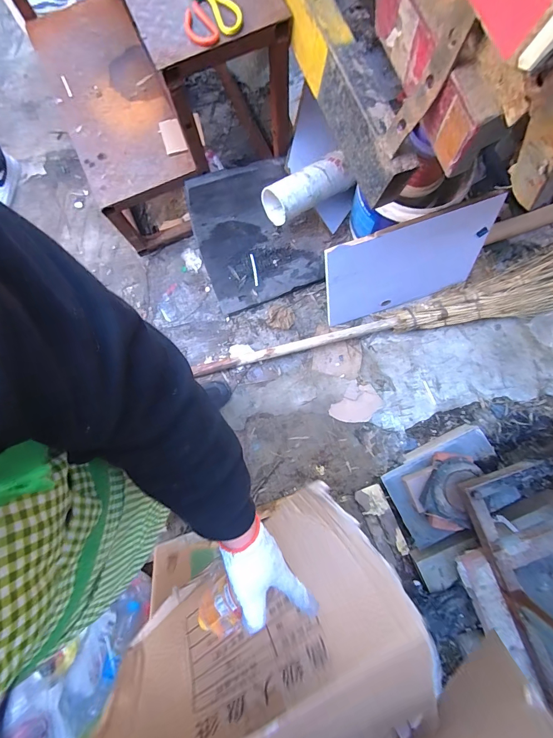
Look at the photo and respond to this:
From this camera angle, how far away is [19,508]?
0.185m

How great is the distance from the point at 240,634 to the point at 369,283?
38.63 inches

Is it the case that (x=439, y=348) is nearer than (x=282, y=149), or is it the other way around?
(x=282, y=149)

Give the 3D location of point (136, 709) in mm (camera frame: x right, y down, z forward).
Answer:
(-206, 500, 530)

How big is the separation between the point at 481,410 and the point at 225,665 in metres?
1.085

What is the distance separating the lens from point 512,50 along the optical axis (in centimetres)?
35.5

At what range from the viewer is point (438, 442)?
1212 mm

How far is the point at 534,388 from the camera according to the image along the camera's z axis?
1.222 meters

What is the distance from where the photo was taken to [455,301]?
1238 millimetres

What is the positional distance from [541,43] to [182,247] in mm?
1240

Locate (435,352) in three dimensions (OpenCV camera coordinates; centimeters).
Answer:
(57.1, -5.9, 129.5)

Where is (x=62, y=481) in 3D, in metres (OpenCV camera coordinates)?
(-0.134, 0.071, 0.226)

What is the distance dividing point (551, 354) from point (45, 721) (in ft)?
5.359

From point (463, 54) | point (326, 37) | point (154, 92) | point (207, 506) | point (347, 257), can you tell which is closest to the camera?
point (207, 506)

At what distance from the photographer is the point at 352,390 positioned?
1.281 m

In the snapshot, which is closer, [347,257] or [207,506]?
[207,506]

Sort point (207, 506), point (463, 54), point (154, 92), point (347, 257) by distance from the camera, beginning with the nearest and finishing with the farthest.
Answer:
point (207, 506), point (463, 54), point (347, 257), point (154, 92)

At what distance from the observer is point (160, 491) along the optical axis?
1.051 ft

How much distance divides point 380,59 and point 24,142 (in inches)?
58.84

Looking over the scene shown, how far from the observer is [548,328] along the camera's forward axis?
1.110m

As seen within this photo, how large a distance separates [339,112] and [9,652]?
91.6cm

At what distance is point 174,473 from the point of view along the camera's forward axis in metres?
0.308
